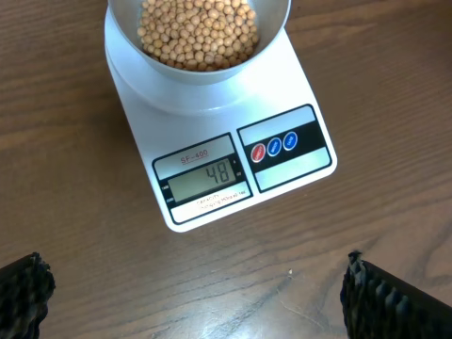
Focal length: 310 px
Q: In the gripper's frame of reference, is the bowl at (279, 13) up or down from the jaws' axis, and how much? Reply in plain English.
A: I'd say 7.7 centimetres up.
Q: What lateral offset separates the white scale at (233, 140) from the gripper's fingertips? Reply in plain English.
A: It's 2.8 centimetres to the right.
Q: how far is the bowl off the gripper centerline, left or right? Reply in plain English.
A: It comes to 5.4 centimetres to the right.
Q: Approach-axis distance from fingertips to the white scale, please. Reply in plain English.
A: The white scale: 16.7 centimetres.
Q: How far into the scene is the bowl, counting from the camera? Reply in plain English.
A: Depth: 20.4 centimetres.
